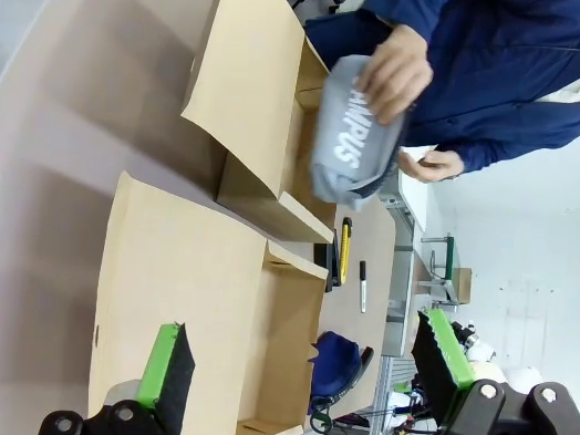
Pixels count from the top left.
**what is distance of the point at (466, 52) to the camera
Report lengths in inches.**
Around 26.5 inches.

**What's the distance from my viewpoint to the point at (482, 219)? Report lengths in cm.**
Looks like 356.1 centimetres.

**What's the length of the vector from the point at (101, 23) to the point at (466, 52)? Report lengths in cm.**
It comes to 63.9 centimetres.

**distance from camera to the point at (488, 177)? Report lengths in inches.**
About 126.1 inches.

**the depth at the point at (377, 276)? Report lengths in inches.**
I'd estimate 43.5 inches.

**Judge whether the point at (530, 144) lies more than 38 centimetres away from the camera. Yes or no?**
Yes.

